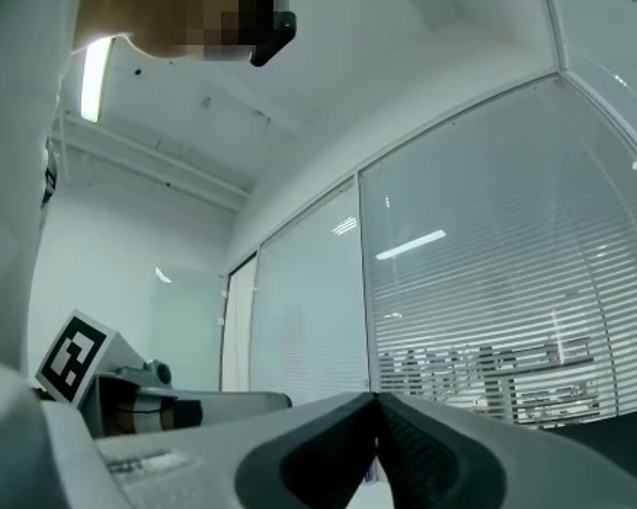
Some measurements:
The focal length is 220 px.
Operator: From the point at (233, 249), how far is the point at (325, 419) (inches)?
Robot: Estimated: 119.6 in.
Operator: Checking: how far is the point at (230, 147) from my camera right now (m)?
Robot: Approximately 2.747 m.
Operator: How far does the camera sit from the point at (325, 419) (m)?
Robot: It's roughly 0.072 m from the lens.
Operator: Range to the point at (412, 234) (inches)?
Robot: About 35.7 in.
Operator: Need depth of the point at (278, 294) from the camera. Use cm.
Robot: That's 163.7 cm.
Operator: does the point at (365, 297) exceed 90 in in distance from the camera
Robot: no
